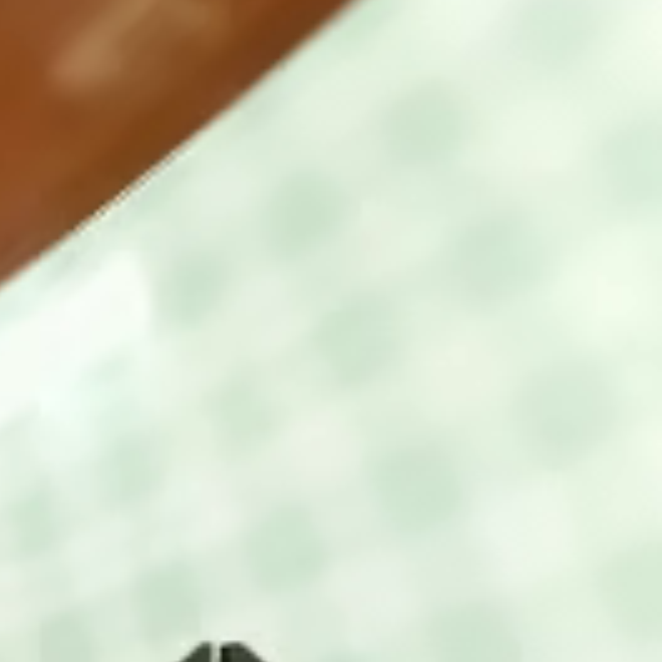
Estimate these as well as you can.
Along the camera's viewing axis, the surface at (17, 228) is 27.1 inches out.
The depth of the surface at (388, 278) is 22.5 inches.
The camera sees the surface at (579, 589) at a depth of 19.3 inches.
